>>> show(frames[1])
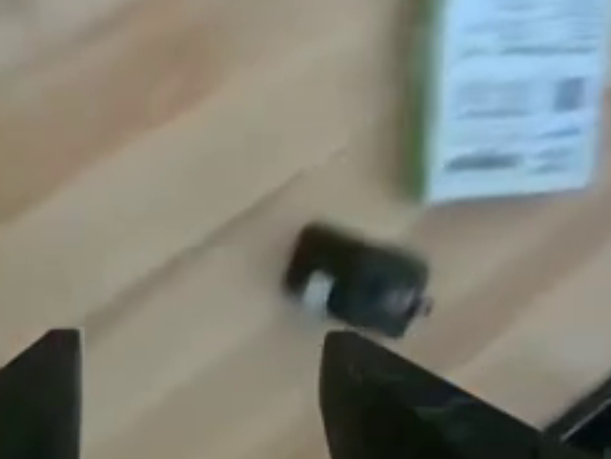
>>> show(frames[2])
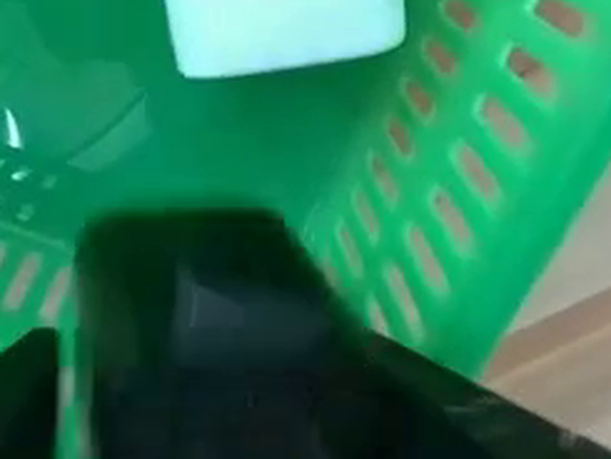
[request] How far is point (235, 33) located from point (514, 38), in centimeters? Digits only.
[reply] 3.7
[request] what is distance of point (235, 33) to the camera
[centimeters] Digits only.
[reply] 11.0
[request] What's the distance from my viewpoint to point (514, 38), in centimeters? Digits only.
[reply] 11.4
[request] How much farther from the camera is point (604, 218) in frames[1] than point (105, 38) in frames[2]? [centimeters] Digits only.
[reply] 27.6
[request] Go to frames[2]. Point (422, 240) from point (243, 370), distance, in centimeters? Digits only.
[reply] 4.5
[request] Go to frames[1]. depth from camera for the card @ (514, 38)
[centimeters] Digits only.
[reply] 33.2
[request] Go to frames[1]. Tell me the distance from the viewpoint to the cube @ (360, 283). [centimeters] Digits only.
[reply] 28.9
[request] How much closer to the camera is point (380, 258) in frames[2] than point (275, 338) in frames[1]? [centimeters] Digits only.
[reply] 18.6
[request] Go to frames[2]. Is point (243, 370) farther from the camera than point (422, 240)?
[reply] no
